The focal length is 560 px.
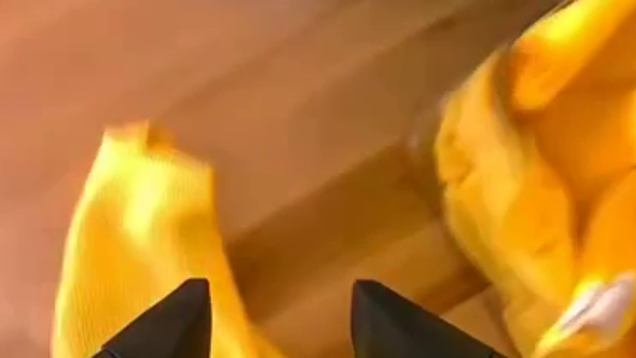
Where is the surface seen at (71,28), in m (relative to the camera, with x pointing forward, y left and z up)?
(0.259, 0.120, 0.073)

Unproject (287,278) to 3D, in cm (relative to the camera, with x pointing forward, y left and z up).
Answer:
(27.5, 1.6, -5.0)

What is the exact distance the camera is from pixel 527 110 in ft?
0.662

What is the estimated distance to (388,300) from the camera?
9.4 cm

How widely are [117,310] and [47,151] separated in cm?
8.5

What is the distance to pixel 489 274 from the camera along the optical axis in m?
0.294

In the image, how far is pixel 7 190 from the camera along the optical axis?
0.245m

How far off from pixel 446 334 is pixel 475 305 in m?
0.229

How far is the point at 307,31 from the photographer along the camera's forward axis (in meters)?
0.287

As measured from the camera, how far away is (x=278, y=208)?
0.277 meters

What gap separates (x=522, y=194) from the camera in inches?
7.74

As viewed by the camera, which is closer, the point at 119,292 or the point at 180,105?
the point at 119,292

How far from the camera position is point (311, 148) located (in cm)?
28.3

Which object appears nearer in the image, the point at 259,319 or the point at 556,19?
the point at 556,19

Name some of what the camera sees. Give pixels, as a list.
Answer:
- yellow towel [146, 293]

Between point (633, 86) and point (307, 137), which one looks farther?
point (307, 137)

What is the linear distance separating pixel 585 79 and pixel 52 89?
22.2 centimetres

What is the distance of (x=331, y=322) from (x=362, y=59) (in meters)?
0.135
